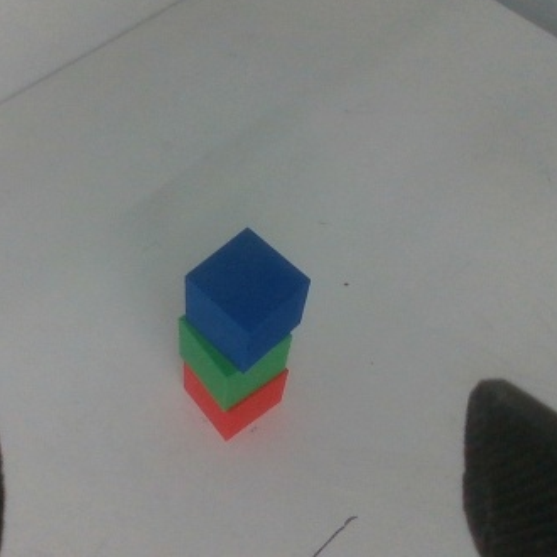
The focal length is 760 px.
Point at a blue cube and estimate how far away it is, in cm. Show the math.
Pixel: (248, 287)
Edges: (205, 260), (285, 335)
Apparent size = sqrt((285 - 205)**2 + (335 - 260)**2) = 110 px
Actual size ~ 6.4 cm
Depth = focal length * actual size / apparent size = 760 * 6.4 / 110 = 44.2 cm
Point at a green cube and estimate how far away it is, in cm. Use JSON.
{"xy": [230, 382], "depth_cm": 44.8}
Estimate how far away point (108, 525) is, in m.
0.50
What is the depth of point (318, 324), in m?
0.59
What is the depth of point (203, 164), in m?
0.69
